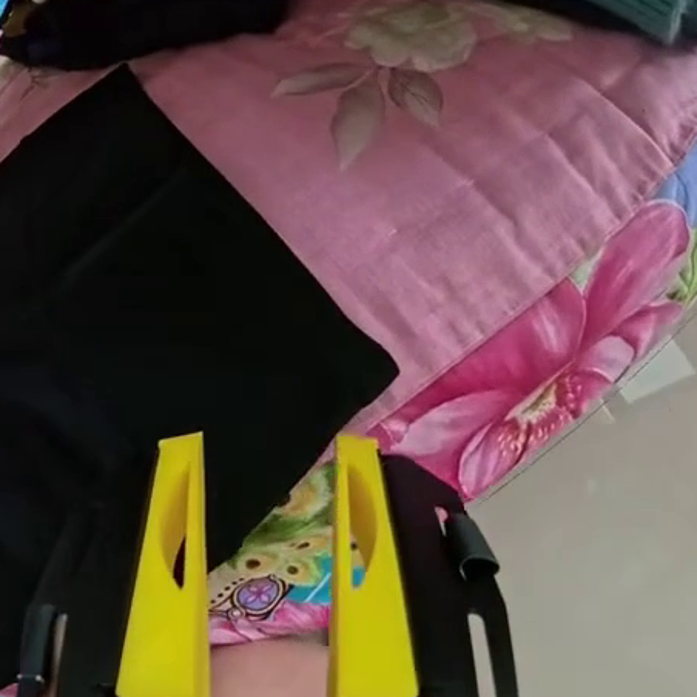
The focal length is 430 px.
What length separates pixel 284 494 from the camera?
175 millimetres

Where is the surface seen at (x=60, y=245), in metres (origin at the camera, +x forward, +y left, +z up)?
(0.220, 0.166, 0.069)

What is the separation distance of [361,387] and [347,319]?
2.8cm

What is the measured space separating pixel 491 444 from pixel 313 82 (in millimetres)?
212

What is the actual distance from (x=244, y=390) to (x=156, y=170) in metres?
0.143

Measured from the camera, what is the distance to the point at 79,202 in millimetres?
228

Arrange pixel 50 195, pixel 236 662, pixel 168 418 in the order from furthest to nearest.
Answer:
pixel 50 195 > pixel 236 662 > pixel 168 418

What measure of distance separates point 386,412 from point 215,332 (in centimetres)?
8.0

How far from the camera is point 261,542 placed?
18.3 centimetres

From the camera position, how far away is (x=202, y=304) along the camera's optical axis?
0.614 ft

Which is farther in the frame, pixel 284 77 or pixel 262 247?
pixel 284 77

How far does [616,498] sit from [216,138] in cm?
74.4

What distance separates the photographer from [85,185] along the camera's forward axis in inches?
9.10

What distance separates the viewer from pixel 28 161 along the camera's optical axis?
0.256m

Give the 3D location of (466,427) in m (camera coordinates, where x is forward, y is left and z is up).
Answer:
(0.193, -0.054, -0.034)

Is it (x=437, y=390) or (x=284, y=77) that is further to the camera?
(x=284, y=77)

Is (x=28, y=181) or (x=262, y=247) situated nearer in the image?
(x=262, y=247)

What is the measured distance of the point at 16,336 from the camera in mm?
207

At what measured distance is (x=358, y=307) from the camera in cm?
17.8

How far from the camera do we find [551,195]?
18.6 cm

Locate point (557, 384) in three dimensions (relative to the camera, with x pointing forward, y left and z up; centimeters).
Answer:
(22.4, -11.3, -1.5)

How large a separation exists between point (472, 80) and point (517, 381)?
0.496ft

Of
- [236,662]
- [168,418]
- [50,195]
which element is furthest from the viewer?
[50,195]
